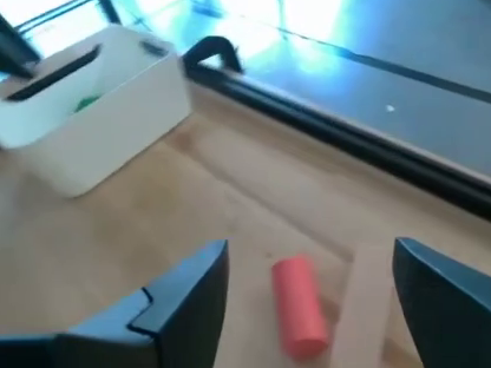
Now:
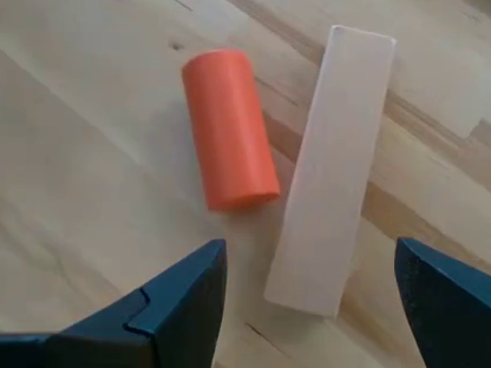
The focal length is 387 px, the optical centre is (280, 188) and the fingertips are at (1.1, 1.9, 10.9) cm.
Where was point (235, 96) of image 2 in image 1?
[301, 280]
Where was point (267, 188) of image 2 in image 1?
[319, 336]
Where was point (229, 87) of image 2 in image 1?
[298, 275]
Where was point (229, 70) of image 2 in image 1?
[298, 266]
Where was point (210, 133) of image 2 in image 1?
[286, 302]
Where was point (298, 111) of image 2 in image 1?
[338, 292]
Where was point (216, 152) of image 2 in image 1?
[289, 313]
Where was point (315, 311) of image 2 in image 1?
out of view
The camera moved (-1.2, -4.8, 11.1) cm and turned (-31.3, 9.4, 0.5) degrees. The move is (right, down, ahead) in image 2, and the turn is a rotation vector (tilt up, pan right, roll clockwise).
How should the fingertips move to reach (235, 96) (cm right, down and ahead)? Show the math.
Same point in image 1: (301, 280)
Lens distortion: small, but the parallax is too slight for a reliable depth
Depth by eye: about 15.4 cm
Right of the camera = (x - centre x) * depth / focal length = (235 - 280) * 15.4 / 387 = -1.8 cm
Down from the camera = (y - centre y) * depth / focal length = (96 - 188) * 15.4 / 387 = -3.7 cm
Offset = (right, down, depth) - fingertips = (-1.8, -3.7, 15.4) - (1.1, 1.9, 10.9) = (-2.9, -5.6, 4.5) cm
Would the fingertips close on that exact spot? no
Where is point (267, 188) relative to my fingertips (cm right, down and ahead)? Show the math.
Same point in image 1: (319, 336)
Lens distortion: small
Without the rotation = (319, 336) rotated by (31.3, -9.4, -0.5) degrees = (254, 117)
Disparity in y = 117 - 188 = -71 px
Pixels from centre = 117 - 188 = -71 px
Depth = (focal length * move down - pixels from centre * move ahead) / disparity = (387 * (-4.8) - (-71) * 11.1) / (-71) = (-1857.6 - (-788.1)) / (-71) = -1069.5 / (-71) = 15.1 cm
Right of the camera = (x - centre x) * depth / focal length = (267 - 280) * 15.1 / 387 = -0.5 cm
Down from the camera = (y - centre y) * depth / focal length = (188 - 188) * 15.1 / 387 = 0.0 cm
Offset = (right, down, depth) - fingertips = (-0.5, 0.0, 15.1) - (1.1, 1.9, 10.9) = (-1.6, -1.9, 4.2) cm
Would the fingertips close on that exact spot? no
